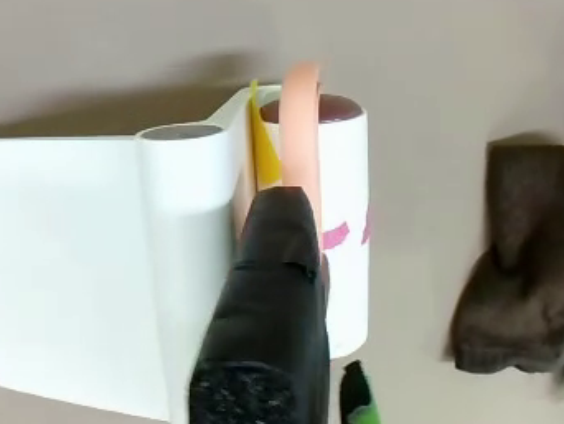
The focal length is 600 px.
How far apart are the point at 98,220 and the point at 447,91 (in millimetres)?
222

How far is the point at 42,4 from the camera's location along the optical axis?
20.0 cm

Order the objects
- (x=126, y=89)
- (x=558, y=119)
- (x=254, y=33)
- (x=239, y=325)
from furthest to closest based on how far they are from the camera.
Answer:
(x=558, y=119) > (x=254, y=33) > (x=126, y=89) > (x=239, y=325)

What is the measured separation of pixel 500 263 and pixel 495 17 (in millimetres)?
156

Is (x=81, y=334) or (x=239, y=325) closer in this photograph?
(x=239, y=325)

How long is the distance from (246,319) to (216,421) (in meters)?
0.021

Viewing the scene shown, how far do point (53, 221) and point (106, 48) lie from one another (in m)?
0.074

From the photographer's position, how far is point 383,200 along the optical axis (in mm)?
318

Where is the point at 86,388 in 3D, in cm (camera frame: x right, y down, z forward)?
(-7.1, 6.5, 20.5)

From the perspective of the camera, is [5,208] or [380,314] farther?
[380,314]

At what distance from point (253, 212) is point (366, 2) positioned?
169 mm

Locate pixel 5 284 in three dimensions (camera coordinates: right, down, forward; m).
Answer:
(-0.100, 0.026, 0.201)

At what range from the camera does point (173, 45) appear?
0.233 meters

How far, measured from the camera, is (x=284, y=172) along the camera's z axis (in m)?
0.187

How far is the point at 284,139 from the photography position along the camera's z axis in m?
0.187

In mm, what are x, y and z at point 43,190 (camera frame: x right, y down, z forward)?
(-77, -7, 183)

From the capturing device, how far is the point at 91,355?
0.651 ft

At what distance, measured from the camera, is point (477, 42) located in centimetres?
33.1

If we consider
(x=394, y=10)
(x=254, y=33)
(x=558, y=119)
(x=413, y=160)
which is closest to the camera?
(x=254, y=33)

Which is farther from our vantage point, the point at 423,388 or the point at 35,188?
the point at 423,388

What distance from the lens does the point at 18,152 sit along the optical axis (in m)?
0.182

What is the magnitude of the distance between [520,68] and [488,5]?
0.052 m

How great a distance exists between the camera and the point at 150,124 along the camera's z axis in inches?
9.30
